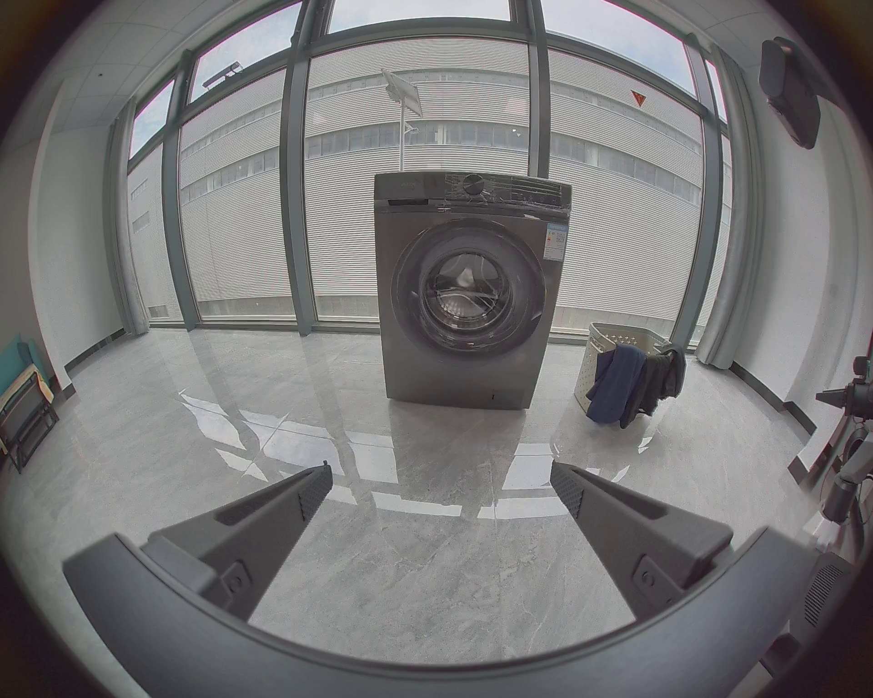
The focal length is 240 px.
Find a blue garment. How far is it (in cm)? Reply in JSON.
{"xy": [619, 367], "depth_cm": 69.8}
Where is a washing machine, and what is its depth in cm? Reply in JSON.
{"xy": [471, 248], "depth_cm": 66.7}
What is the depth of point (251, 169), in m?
1.13
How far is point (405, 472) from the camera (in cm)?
67.4
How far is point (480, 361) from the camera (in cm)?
83.3
